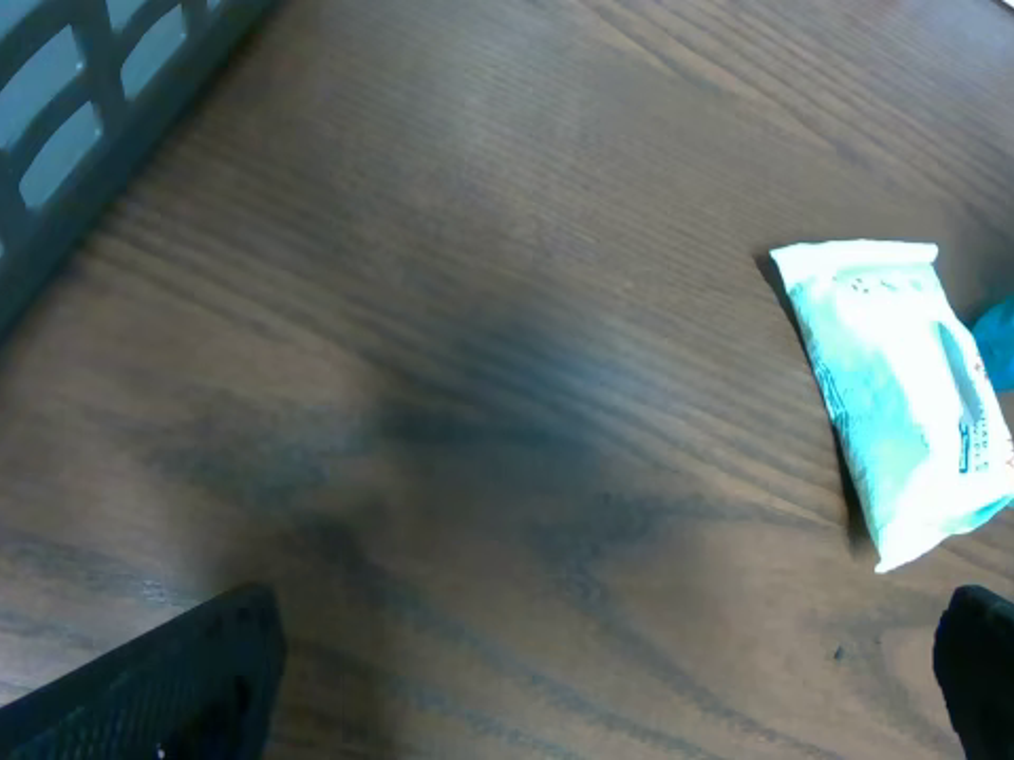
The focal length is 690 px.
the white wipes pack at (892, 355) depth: 0.24 m.
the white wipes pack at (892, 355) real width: 0.06 m.
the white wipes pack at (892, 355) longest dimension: 0.12 m.
